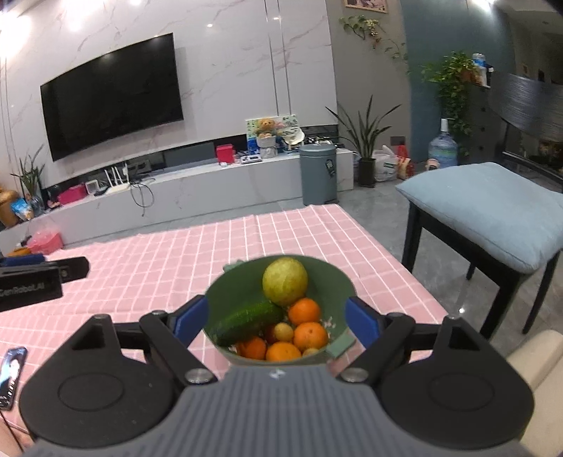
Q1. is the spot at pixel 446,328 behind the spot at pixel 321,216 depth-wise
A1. No

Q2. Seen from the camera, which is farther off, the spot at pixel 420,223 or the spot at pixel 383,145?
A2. The spot at pixel 383,145

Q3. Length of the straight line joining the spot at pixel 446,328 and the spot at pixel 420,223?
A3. Approximately 694mm

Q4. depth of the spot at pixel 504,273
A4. Approximately 376mm

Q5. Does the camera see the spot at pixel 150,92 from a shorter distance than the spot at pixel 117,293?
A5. No

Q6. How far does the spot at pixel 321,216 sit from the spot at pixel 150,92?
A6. Approximately 1662mm

